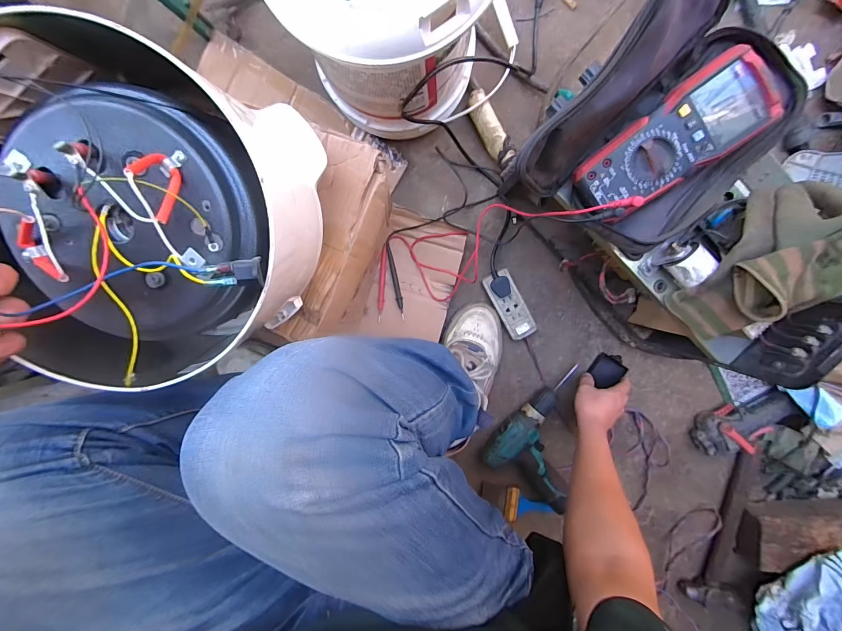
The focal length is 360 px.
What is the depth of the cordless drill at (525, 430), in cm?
69.0
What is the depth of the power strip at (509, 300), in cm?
66.6
